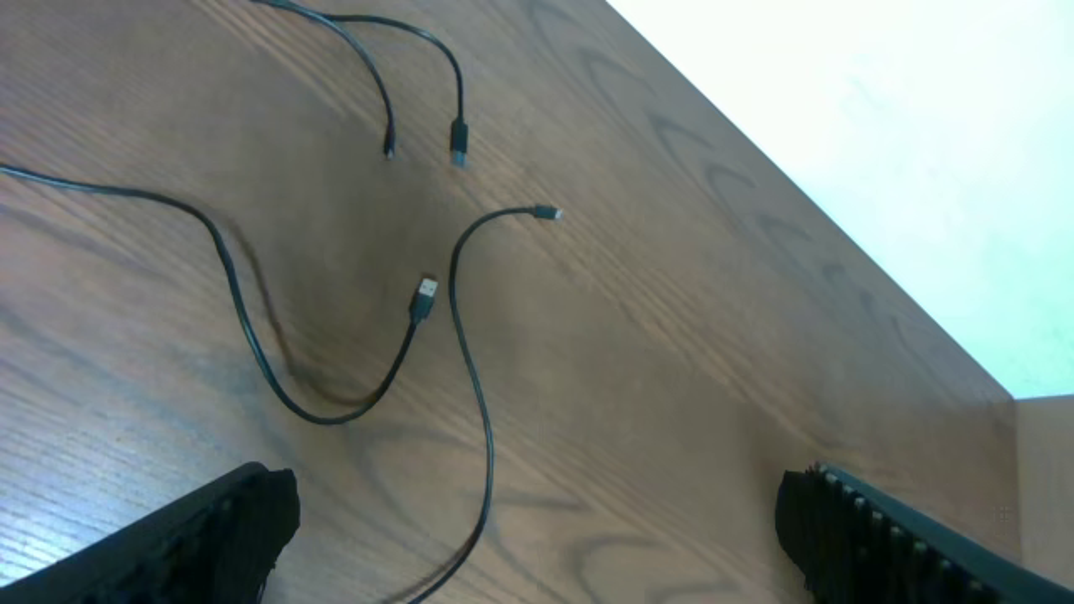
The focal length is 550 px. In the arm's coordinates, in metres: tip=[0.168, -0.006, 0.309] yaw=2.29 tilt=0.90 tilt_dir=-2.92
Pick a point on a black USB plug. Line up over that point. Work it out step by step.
Black USB plug: pixel (427, 287)
Where the gripper would land: (281, 475)
Gap right in the image ≈ 0.086 m
Gap up in the image ≈ 0.144 m
Image right, in the arm's axes = (cos(yaw), sin(yaw)) = (cos(2.29), sin(2.29)) = (-0.659, 0.752)
Image up, in the arm's axes = (-sin(yaw), cos(yaw)) = (-0.752, -0.659)
Move = gap right * image right + gap up * image up = 0.086 * (-0.659, 0.752) + 0.144 * (-0.752, -0.659) = (-0.165, -0.030) m
Goal = tip + move = (0.168, -0.006) + (-0.165, -0.030) = (0.003, -0.036) m
Length of the move = sqrt((-0.165)^2 + (-0.030)^2) = 0.168 m
Lined up before moving (within 0.02 m)? 0.168 >= 0.02, so no
